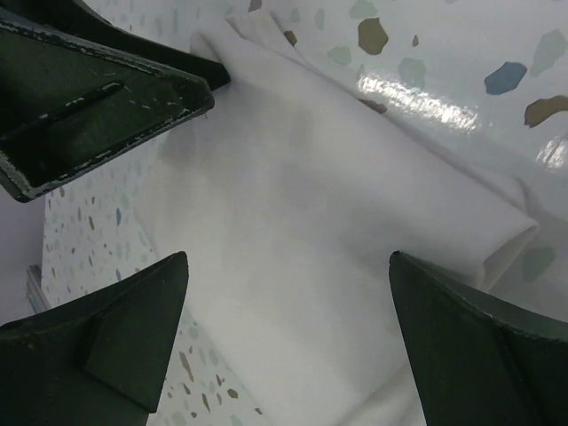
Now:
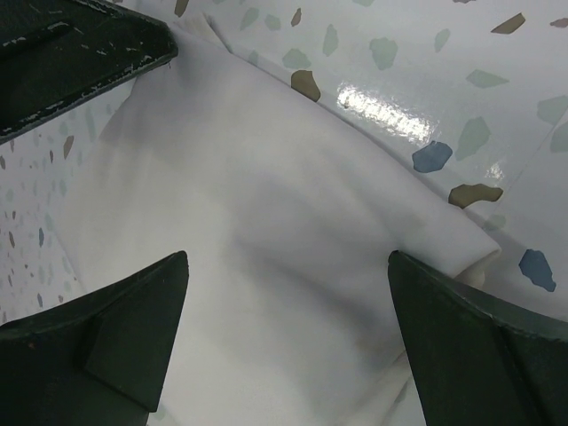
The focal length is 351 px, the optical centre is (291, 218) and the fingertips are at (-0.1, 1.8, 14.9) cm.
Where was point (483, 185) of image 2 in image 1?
[561, 96]
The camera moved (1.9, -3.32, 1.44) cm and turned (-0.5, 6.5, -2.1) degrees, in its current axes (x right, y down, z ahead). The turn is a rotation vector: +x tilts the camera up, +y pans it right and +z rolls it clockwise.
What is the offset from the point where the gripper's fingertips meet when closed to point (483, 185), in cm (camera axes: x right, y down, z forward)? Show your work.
Match in image 1: (561, 96)
Lens distortion: small
Corrected for the turn = (561, 96) rotated by (0.5, -6.5, 2.1) degrees = (507, 110)
Parallax in y = 110 - 185 = -75 px
Pixels from centre = 110 - 218 = -108 px
Depth = (focal length * move down - pixels from centre * move ahead) / parallax = (351 * (-3.32) - (-108) * 1.44) / (-75) = (-1165.32 - (-155.52)) / (-75) = -1009.8 / (-75) = 13.5 cm
Right of the camera = (x - centre x) * depth / focal length = (483 - 291) * 13.5 / 351 = 7.4 cm
Down from the camera = (y - centre y) * depth / focal length = (185 - 218) * 13.5 / 351 = -1.3 cm
Offset = (right, down, depth) - fingertips = (7.4, -1.3, 13.5) - (-0.1, 1.8, 14.9) = (7.5, -3.1, -1.4) cm
Between the fingers? no
